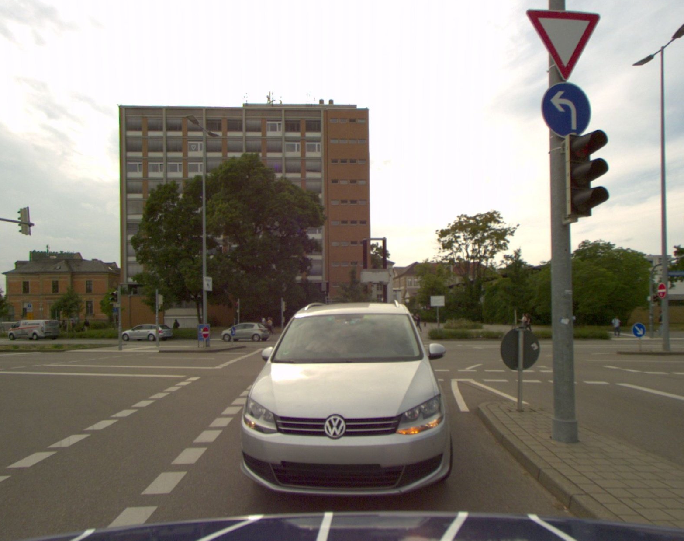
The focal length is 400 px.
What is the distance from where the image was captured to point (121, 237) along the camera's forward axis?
222ft

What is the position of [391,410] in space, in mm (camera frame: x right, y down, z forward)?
(373, 1087, 2994)

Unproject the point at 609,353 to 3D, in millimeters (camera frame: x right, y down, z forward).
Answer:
(11540, 3650, 17339)

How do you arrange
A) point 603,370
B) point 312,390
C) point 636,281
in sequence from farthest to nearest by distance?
1. point 636,281
2. point 603,370
3. point 312,390

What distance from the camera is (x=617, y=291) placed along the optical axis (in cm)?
3295

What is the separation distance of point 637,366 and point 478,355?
5535 millimetres

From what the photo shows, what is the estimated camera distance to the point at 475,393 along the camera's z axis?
8016 millimetres

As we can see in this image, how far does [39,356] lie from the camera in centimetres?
1843

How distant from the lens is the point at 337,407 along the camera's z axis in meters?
3.12

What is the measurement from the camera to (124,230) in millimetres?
67893

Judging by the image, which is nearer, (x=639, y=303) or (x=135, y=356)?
(x=135, y=356)

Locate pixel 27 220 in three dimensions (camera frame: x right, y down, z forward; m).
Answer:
(-13.18, -2.03, 16.49)

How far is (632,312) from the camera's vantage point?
47.4 metres

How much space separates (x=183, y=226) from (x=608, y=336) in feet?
129

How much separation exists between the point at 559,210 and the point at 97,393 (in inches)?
374

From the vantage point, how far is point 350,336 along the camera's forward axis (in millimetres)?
4350

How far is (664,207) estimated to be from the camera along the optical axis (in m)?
16.7

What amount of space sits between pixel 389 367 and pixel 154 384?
7.50 metres

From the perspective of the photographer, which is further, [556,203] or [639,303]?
[639,303]

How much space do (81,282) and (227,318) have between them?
140 ft

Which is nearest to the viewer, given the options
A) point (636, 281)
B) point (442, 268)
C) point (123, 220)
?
point (636, 281)

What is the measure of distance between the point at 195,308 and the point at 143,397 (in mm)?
50540

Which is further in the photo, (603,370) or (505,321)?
(505,321)
